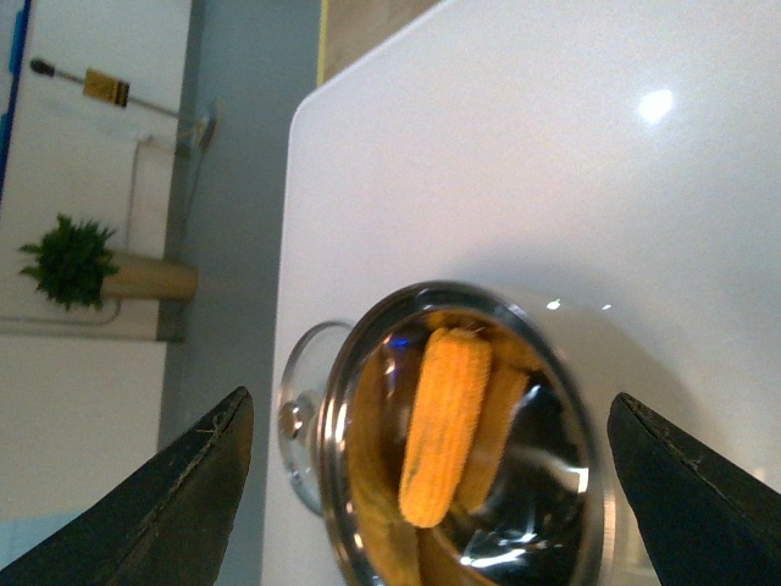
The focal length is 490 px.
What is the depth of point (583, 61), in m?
0.426
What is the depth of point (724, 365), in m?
0.315
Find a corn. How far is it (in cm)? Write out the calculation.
Position in the image: (457, 359)
Edges: (416, 526), (465, 330)
Apparent span = √((465 − 416)² + (526 − 330)²) = 202 px
Real span ≈ 14.6 cm
Depth = focal length × real span / apparent span = 490 × 14.6 / 202 = 35.4 cm
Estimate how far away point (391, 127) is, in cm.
60.9
